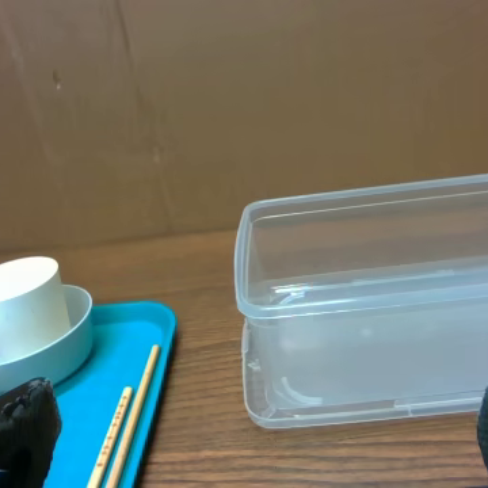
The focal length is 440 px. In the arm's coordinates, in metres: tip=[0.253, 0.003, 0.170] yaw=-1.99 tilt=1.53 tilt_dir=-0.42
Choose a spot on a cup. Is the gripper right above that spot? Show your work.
Cup: pixel (12, 297)
Spot straight below the gripper: below the picture
Offset right in the picture ≈ -0.210 m
Offset up in the picture ≈ 0.213 m
Picture right, in the arm's axes = (cos(yaw), sin(yaw)) = (cos(-1.99), sin(-1.99)) = (-0.407, -0.913)
Picture up, in the arm's axes = (-sin(yaw), cos(yaw)) = (0.913, -0.407)
Move = offset right × picture right + offset up × picture up = -0.210 × (-0.407, -0.913) + 0.213 × (0.913, -0.407) = (0.280, 0.105) m
Target = tip + move = (0.253, 0.003) + (0.280, 0.105) = (0.533, 0.108) m
Distance to move = √(0.280² + 0.105²) = 0.299 m
Lined up (within 0.02 m)? 0.299 ≥ 0.02, so no
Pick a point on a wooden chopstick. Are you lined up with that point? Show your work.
Wooden chopstick: pixel (153, 353)
Spot straight below the gripper: below the picture
Offset right in the picture ≈ -0.122 m
Offset up in the picture ≈ 0.236 m
Picture right, in the arm's axes = (cos(yaw), sin(yaw)) = (cos(-1.99), sin(-1.99)) = (-0.407, -0.913)
Picture up, in the arm's axes = (-sin(yaw), cos(yaw)) = (0.913, -0.407)
Move = offset right × picture right + offset up × picture up = -0.122 × (-0.407, -0.913) + 0.236 × (0.913, -0.407) = (0.265, 0.015) m
Target = tip + move = (0.253, 0.003) + (0.265, 0.015) = (0.518, 0.018) m
Distance to move = √(0.265² + 0.015²) = 0.265 m
Lined up (within 0.02 m)? 0.265 ≥ 0.02, so no
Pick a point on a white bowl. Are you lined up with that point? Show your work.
White bowl: pixel (54, 361)
Spot straight below the gripper: below the picture
Offset right in the picture ≈ -0.193 m
Offset up in the picture ≈ 0.206 m
Picture right, in the arm's axes = (cos(yaw), sin(yaw)) = (cos(-1.99), sin(-1.99)) = (-0.407, -0.913)
Picture up, in the arm's axes = (-sin(yaw), cos(yaw)) = (0.913, -0.407)
Move = offset right × picture right + offset up × picture up = -0.193 × (-0.407, -0.913) + 0.206 × (0.913, -0.407) = (0.267, 0.092) m
Target = tip + move = (0.253, 0.003) + (0.267, 0.092) = (0.520, 0.095) m
Distance to move = √(0.267² + 0.092²) = 0.282 m
Lined up (within 0.02 m)? 0.282 ≥ 0.02, so no
